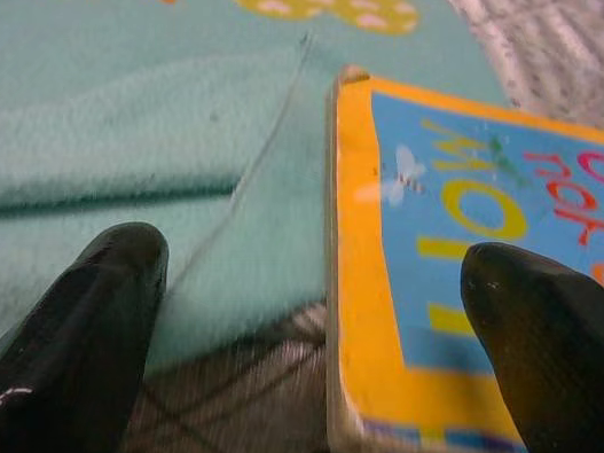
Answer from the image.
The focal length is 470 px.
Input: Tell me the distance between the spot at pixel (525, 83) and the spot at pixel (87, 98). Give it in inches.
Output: 9.7 inches
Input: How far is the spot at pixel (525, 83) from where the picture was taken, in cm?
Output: 28.6 centimetres
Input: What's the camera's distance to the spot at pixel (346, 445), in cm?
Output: 10.0 centimetres
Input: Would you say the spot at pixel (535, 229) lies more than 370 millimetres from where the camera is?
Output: no
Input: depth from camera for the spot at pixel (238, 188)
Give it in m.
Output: 0.152 metres
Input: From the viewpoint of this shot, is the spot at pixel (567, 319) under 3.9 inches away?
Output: yes
